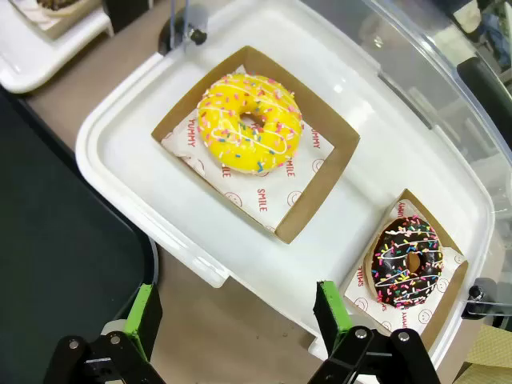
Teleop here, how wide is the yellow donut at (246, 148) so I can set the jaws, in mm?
88 mm
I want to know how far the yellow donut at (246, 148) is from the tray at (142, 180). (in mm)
93 mm
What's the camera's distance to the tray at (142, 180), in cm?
23 cm
